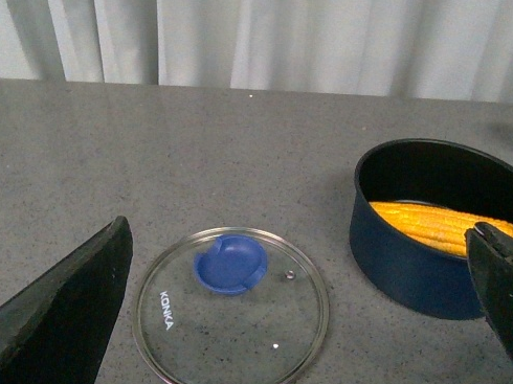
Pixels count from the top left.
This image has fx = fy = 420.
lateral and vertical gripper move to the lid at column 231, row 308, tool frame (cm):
left 3.0, then down 22.7
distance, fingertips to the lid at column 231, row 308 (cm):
28.0
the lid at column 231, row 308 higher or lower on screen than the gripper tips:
lower
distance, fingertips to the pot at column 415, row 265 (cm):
26.4
